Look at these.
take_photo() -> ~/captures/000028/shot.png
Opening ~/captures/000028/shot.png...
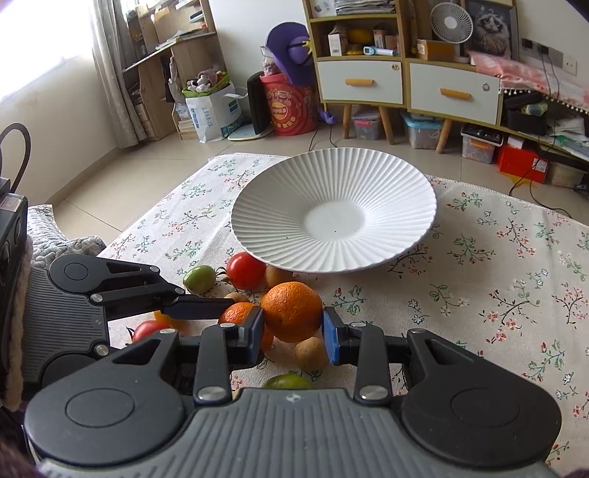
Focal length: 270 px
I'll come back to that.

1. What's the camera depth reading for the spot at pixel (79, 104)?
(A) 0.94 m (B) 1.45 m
B
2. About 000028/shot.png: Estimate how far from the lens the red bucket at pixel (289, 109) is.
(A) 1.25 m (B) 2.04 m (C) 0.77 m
A
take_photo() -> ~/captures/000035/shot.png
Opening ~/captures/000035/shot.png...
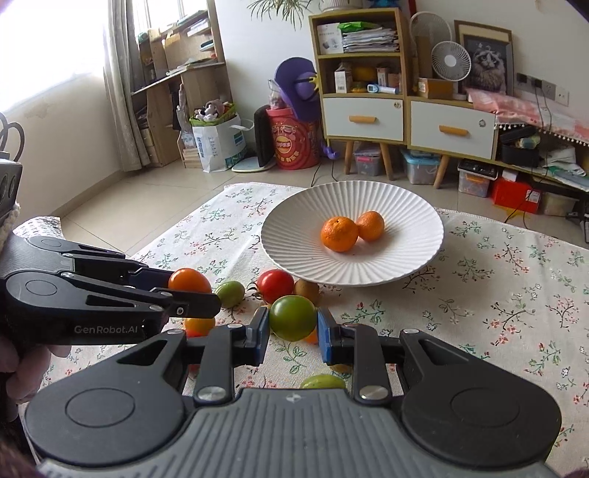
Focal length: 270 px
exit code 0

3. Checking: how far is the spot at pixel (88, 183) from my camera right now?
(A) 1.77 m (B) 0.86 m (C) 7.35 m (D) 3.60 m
A
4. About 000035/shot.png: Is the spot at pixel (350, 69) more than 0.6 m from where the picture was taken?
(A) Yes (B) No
A
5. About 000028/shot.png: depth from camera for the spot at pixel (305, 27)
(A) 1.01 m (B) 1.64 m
A
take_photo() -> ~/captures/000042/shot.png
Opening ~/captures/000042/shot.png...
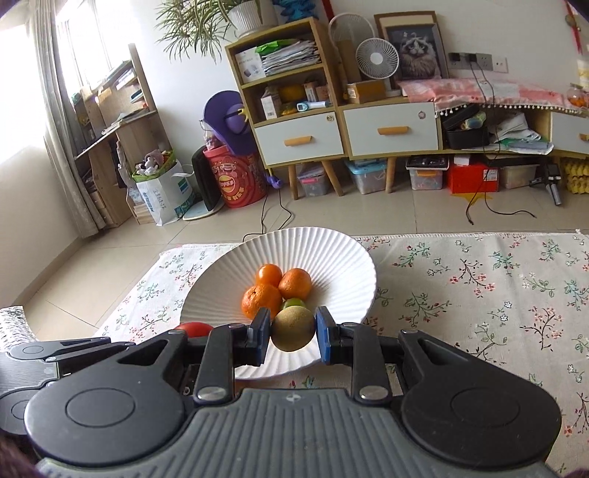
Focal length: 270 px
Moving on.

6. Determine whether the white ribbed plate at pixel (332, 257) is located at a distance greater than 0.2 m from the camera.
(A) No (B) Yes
B
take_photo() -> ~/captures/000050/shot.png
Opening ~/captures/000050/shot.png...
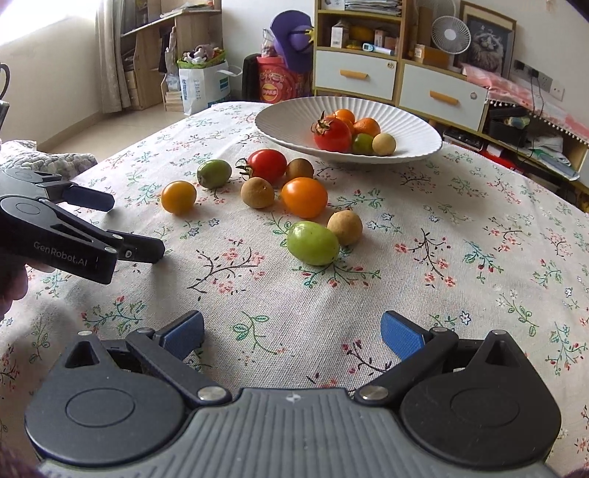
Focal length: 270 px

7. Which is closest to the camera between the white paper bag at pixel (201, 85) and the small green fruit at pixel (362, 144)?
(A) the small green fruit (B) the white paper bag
A
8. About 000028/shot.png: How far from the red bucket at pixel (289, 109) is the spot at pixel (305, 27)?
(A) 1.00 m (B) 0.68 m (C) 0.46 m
C
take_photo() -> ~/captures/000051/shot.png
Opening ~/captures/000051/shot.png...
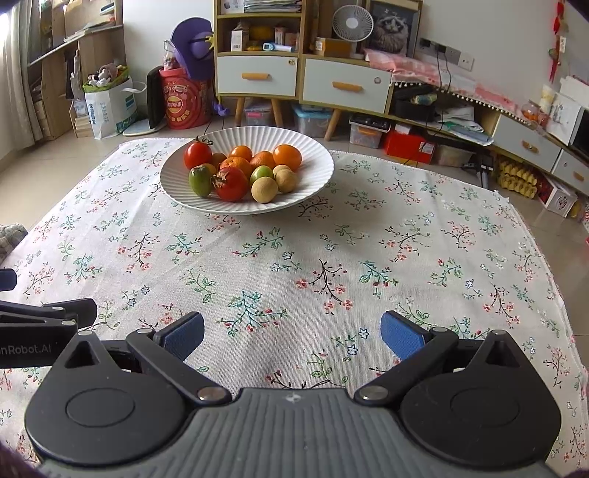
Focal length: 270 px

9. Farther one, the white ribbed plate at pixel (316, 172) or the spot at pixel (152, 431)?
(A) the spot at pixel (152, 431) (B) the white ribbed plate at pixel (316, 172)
B
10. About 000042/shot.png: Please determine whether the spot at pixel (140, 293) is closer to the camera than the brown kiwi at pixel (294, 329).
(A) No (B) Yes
A
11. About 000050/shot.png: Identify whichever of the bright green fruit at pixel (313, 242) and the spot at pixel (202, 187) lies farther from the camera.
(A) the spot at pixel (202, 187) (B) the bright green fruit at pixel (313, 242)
A
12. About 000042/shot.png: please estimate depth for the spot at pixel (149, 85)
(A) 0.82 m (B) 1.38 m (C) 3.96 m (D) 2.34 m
B
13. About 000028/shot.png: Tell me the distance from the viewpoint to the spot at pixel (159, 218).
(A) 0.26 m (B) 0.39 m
B
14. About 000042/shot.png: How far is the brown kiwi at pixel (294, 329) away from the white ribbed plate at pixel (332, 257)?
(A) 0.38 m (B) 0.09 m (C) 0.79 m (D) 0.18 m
D
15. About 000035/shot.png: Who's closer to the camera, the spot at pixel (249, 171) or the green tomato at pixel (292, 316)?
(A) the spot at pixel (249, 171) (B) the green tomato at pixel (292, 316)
B
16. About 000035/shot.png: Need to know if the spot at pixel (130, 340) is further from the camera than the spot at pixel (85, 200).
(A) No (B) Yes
A
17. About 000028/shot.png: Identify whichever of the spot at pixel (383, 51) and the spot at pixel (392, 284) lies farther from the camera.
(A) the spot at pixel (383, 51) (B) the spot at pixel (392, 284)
A
